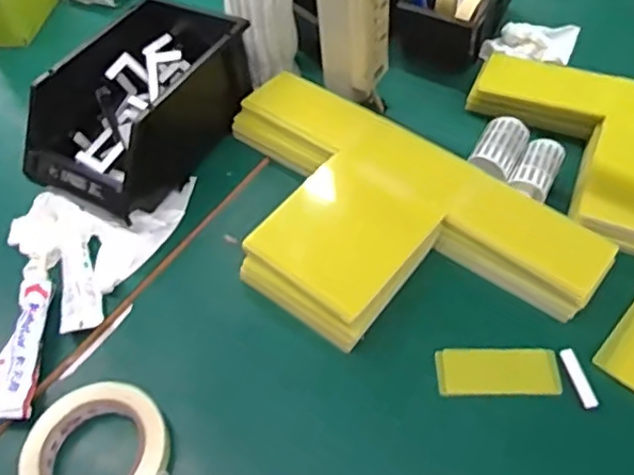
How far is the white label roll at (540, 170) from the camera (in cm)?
66.2
